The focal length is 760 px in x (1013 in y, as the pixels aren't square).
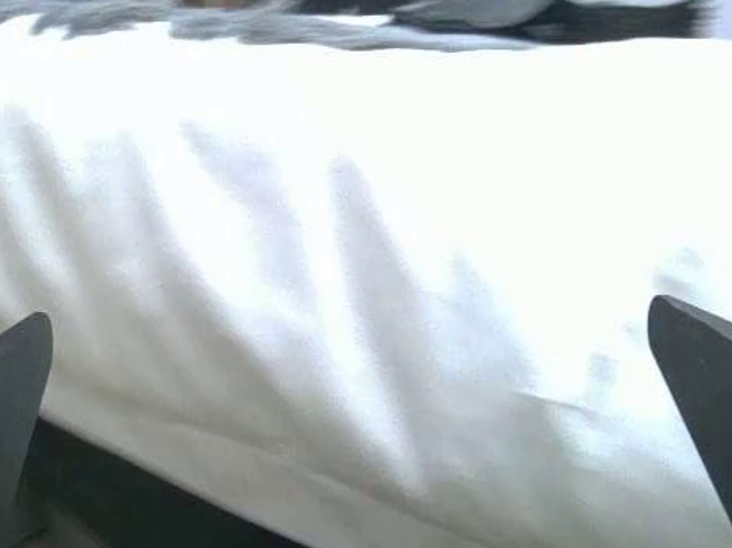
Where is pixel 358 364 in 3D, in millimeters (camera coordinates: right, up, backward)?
(-4, -30, -334)

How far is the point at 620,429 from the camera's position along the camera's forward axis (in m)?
0.268

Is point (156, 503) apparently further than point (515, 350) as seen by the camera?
Yes

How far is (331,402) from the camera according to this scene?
344 mm

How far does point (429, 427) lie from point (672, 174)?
116 millimetres

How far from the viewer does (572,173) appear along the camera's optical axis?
30.1 cm

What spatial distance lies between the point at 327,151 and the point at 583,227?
4.60 inches

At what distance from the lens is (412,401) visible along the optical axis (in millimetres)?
318

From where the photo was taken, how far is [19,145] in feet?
1.552

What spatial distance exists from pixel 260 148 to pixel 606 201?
0.160 meters

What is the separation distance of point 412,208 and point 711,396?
20.6 centimetres

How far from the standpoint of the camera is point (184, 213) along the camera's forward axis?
0.391m

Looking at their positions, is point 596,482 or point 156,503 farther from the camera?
point 156,503

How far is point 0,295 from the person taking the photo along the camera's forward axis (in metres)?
0.515

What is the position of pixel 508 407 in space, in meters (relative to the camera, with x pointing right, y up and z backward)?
(0.053, -0.038, -0.293)

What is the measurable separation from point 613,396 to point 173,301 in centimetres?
23.0

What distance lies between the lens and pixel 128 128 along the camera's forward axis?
413 millimetres

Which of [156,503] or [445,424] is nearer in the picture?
[445,424]

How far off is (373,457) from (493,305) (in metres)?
0.078

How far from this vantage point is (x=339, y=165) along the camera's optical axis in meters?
0.342

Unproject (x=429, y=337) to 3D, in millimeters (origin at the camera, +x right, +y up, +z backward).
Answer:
(25, -20, -313)
